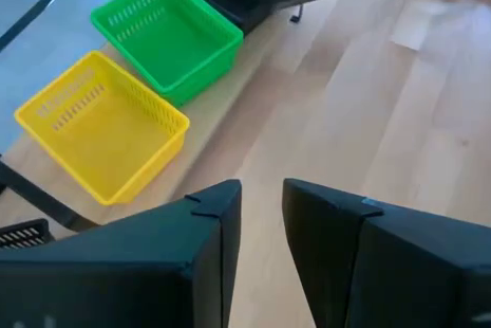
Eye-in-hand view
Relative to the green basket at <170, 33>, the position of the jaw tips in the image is lower.
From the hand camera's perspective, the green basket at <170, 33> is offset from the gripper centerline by 3.5 cm up.
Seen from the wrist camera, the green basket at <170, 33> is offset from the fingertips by 9.1 cm left.
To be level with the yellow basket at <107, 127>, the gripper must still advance 30.1 cm.
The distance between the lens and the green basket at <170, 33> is 46.3 cm.
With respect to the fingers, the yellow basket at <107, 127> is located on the left.
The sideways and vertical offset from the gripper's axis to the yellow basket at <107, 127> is 16.0 cm left and 7.1 cm down.
